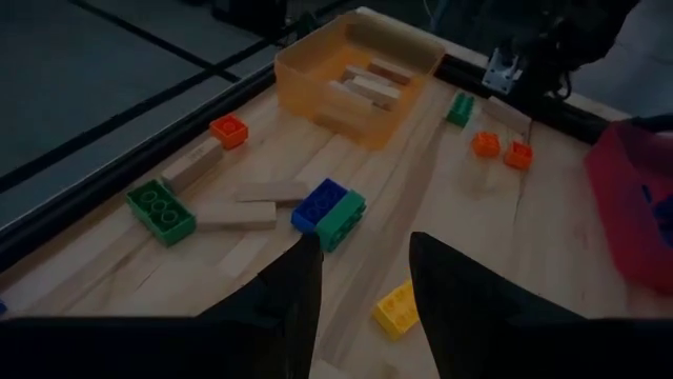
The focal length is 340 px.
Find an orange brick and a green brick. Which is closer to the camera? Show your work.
Orange brick: at (227, 126), depth ≈ 40.5 cm
Green brick: at (158, 206), depth ≈ 31.9 cm
Compare the depths: 31.9 < 40.5
Closer to the camera: green brick
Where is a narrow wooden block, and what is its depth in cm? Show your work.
Position in the image: (195, 163)
Edge pixels: (166, 185), (219, 143)
Apparent size = sqrt((219 - 166)^2 + (185 - 143)^2) = 68 px
Physical size ≈ 7.3 cm
Distance = focal length * physical size / apparent size = 340 * 7.3 / 68 = 36.5 cm
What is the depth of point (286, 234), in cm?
34.8
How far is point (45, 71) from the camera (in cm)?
167.6
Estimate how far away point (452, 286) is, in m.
0.077
